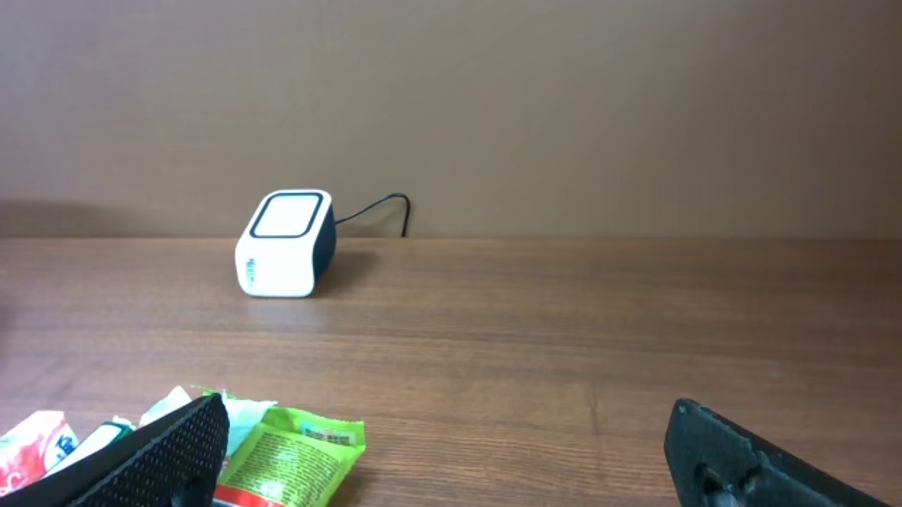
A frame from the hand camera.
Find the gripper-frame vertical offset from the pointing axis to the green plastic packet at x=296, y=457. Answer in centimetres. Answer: 14.8 cm down.
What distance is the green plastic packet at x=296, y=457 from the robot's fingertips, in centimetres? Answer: About 20.9 cm.
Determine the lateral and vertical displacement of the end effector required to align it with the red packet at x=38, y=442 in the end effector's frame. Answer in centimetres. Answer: 24.5 cm left, 14.6 cm down.
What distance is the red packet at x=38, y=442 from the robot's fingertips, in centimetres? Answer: About 31.2 cm.
